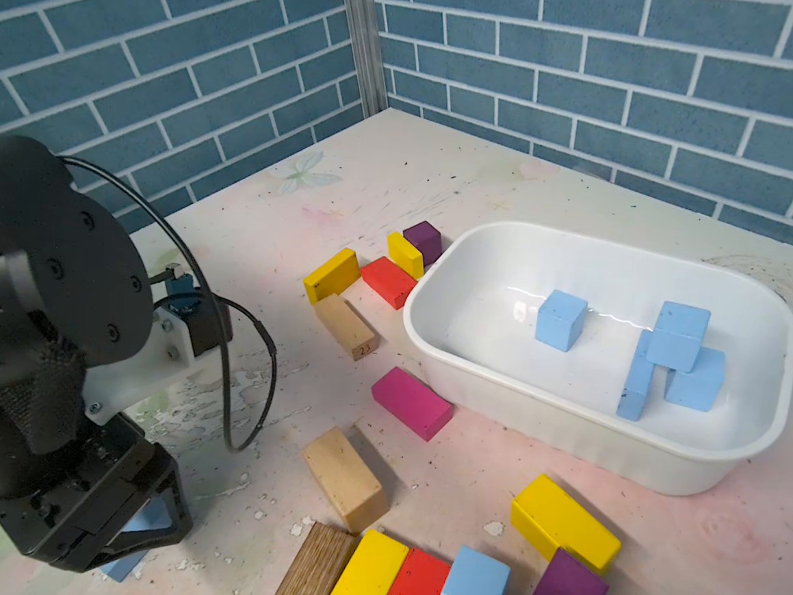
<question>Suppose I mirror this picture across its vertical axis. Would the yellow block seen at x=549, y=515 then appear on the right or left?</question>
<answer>Left.</answer>
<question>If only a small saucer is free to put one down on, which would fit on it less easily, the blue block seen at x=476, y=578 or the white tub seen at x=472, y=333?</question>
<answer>The white tub.</answer>
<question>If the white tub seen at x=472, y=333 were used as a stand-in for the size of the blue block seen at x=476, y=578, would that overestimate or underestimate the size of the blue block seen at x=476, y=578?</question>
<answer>Overestimate.</answer>
